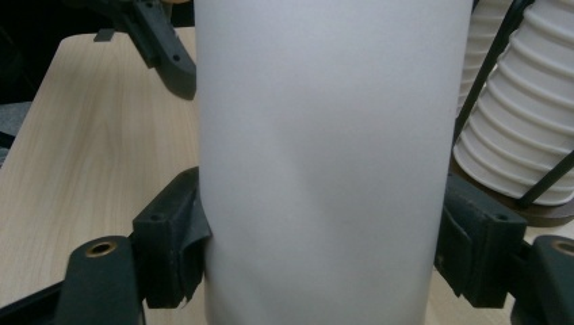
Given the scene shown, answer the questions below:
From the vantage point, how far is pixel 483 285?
67 mm

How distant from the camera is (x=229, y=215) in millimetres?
64

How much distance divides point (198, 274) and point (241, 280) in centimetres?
1.5

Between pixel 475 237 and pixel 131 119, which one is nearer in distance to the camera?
pixel 475 237

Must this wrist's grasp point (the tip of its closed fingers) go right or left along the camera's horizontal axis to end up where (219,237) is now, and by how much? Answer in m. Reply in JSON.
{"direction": "left", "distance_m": 0.024}

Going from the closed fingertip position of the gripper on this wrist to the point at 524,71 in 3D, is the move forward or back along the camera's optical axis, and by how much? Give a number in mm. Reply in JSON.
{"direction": "forward", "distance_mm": 58}

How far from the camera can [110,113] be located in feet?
0.898

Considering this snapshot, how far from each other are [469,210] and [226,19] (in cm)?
6.7

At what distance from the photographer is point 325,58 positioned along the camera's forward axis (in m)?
0.049

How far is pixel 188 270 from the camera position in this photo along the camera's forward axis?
0.069 metres

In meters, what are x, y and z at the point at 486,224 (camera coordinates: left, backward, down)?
(-0.044, -0.064, 0.013)

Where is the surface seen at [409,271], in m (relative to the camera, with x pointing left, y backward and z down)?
(-0.027, -0.065, 0.024)

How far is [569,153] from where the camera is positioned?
0.165 m

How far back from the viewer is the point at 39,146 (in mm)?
234

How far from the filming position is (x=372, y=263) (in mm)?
61

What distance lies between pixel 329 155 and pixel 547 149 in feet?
0.611

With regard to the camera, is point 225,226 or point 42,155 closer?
point 225,226

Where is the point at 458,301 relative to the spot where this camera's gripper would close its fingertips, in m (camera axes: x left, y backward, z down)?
(-0.085, -0.048, 0.070)

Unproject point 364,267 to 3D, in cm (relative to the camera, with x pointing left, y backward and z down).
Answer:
(-1.6, -6.1, 2.2)

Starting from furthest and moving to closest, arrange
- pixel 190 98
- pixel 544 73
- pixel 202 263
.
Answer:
pixel 544 73 → pixel 190 98 → pixel 202 263

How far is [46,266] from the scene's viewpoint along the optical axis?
0.163m

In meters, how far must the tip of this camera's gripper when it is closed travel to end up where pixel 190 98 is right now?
0.072

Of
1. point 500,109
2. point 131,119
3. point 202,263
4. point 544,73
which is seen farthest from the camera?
point 131,119

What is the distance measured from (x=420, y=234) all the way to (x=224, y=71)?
5.3cm

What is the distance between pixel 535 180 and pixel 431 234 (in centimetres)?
17.1

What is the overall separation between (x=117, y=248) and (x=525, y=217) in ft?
0.766

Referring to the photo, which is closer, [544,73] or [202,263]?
[202,263]
